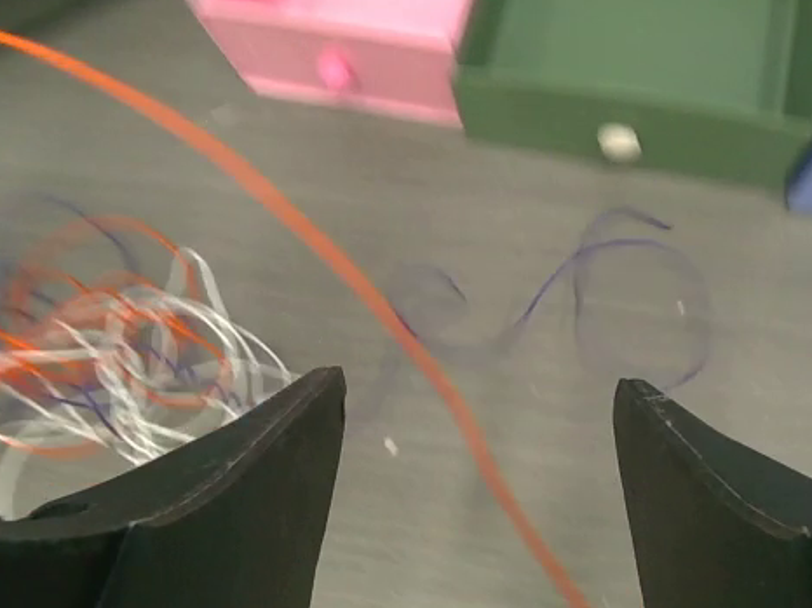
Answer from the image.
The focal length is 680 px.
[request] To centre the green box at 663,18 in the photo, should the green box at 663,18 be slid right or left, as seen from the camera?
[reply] Left
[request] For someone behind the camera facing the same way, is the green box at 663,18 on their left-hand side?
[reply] No
